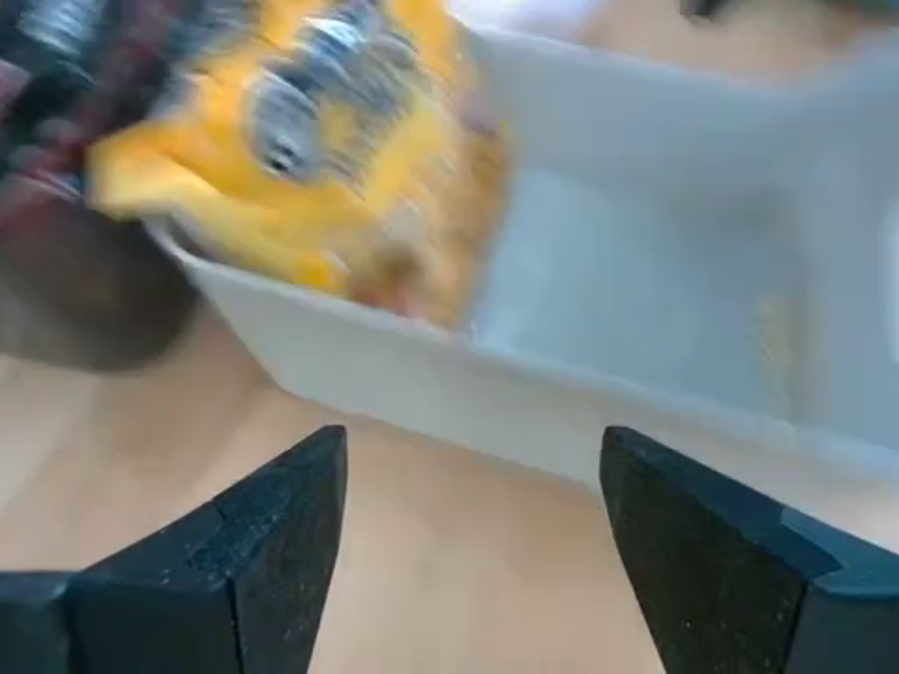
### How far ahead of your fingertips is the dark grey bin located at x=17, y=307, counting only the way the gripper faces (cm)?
~7.0 centimeters

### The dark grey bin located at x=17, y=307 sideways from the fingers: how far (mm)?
left 125 millimeters

